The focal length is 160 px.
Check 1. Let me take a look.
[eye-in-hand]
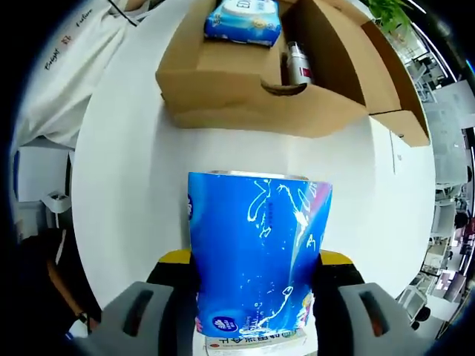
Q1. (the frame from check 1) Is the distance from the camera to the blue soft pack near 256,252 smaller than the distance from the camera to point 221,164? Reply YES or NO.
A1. YES

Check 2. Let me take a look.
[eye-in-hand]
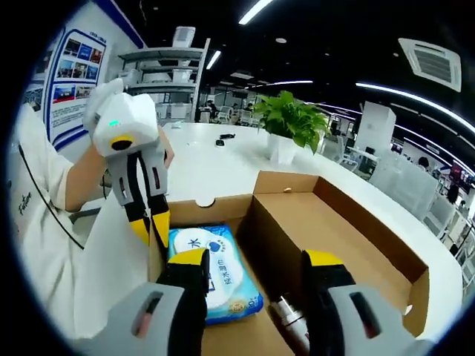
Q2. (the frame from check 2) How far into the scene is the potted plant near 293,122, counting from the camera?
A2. Around 59.4 centimetres

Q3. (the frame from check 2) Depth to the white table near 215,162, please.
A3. Around 58.9 centimetres

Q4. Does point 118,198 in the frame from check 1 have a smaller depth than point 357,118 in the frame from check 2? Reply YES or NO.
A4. YES

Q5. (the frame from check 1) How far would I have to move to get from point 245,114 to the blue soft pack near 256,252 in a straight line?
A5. Around 10.5 centimetres

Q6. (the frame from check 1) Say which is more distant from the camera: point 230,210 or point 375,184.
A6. Point 375,184

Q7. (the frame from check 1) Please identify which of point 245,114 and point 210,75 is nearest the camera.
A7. Point 210,75

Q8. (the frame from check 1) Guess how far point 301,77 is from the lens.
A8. Around 14.4 centimetres

